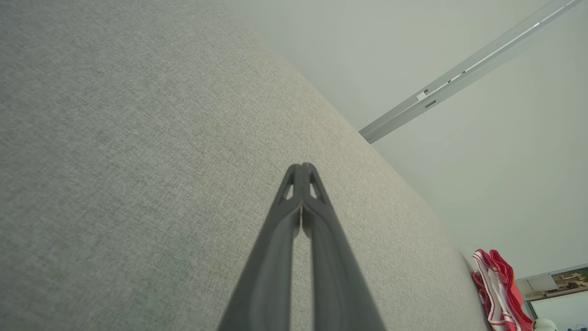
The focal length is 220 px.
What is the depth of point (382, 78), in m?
0.689
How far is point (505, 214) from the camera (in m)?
0.909
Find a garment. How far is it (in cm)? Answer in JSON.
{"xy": [498, 292], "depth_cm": 44.1}
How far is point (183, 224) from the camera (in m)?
0.146
